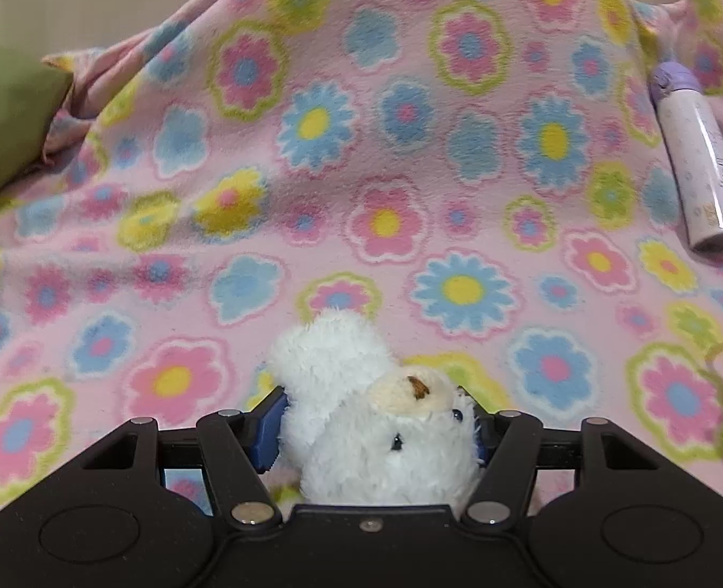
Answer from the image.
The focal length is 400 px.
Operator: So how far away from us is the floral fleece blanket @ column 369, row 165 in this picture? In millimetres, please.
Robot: 277 millimetres
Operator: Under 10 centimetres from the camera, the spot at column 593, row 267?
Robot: Nope
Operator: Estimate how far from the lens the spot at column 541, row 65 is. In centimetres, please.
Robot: 25.7 centimetres
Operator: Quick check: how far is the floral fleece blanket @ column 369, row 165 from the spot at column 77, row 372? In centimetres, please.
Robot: 23.4 centimetres
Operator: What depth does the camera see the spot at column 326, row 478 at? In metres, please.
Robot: 0.094 metres
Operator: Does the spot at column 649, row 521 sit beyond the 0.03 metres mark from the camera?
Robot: Yep
